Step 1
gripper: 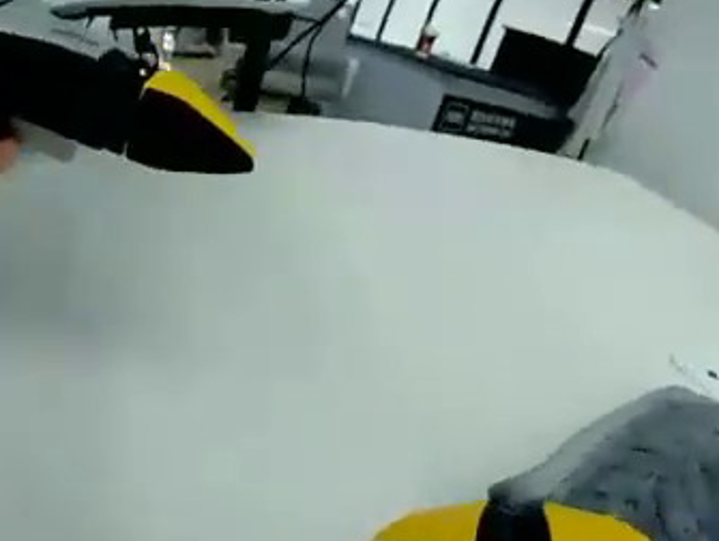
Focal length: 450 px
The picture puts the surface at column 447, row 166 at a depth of 481 mm.
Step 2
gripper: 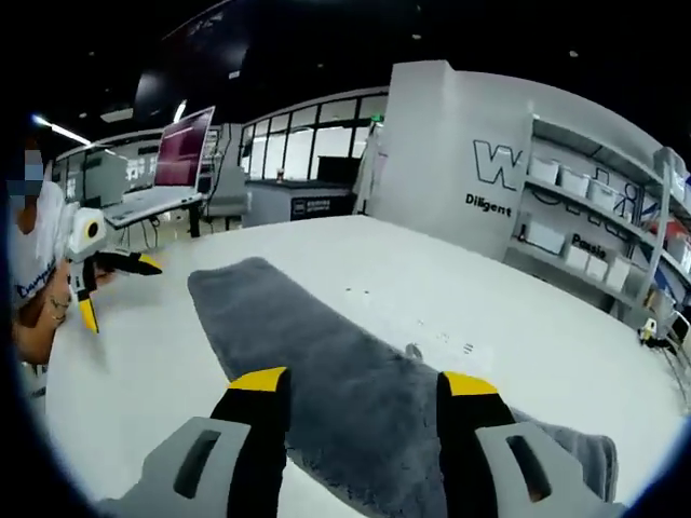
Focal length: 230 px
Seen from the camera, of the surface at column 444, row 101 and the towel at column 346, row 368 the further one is the surface at column 444, row 101.
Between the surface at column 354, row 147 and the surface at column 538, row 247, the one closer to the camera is the surface at column 538, row 247.
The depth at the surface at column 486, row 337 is 324 mm.
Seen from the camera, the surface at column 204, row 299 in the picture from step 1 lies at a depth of 204 mm.
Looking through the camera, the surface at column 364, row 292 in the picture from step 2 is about 414 mm away.
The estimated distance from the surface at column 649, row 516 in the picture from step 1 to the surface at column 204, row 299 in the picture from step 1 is 201 mm.
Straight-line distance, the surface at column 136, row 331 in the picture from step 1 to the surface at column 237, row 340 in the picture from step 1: 46 mm.
